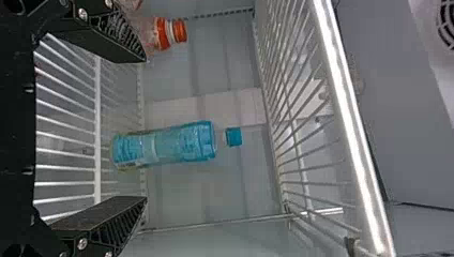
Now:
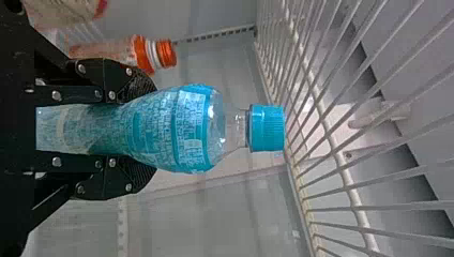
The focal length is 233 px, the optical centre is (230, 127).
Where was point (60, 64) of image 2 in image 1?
moved
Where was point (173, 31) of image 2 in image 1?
[185, 9]
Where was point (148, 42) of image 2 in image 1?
[167, 22]
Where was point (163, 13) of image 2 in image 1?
out of view
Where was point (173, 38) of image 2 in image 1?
[184, 14]
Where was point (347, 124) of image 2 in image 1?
[318, 96]
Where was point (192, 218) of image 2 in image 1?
hidden
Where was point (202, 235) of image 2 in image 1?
[201, 170]
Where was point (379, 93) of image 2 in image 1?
hidden
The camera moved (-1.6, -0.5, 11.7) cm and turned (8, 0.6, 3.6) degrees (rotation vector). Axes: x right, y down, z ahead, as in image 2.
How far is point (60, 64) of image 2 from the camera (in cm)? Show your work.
In image 1: it moved, so can't triangulate
Depth ≈ 11.3 cm
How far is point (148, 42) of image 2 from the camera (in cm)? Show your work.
In image 1: (167, 22)
Lens distortion: small
Corrected for the turn = (167, 22) rotated by (-8, -0.6, -3.6) degrees = (162, 63)
Parallax in y = 63 - 42 = 21 px
Pixels from centre = 63 - 127 = -64 px
Depth = (focal length × move down - pixels from centre × move ahead) / parallax = (233 × (-0.5) - (-64) × 11.7) / 21 = (-116.5 - (-748.8)) / 21 = 632.3 / 21 = 30.1 cm
